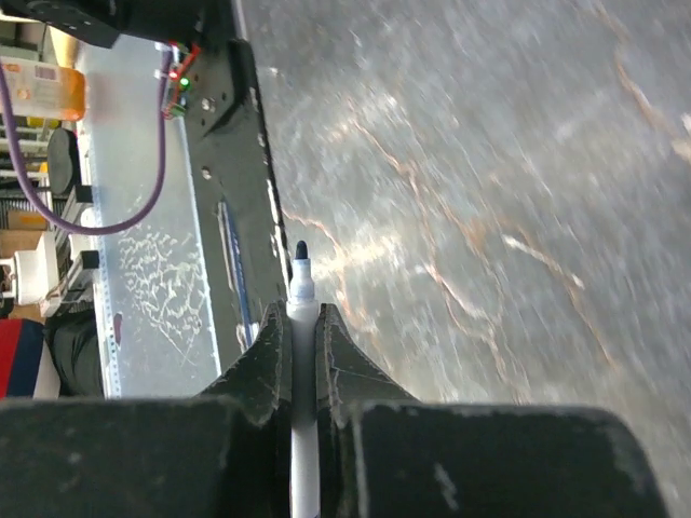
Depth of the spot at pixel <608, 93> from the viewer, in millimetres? About 154mm
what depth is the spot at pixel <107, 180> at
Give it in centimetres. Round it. About 63cm
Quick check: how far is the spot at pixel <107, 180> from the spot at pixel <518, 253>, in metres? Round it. About 0.61m
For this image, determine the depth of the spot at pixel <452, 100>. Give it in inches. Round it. About 8in
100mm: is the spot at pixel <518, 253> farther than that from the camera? Yep
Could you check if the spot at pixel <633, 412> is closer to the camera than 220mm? Yep
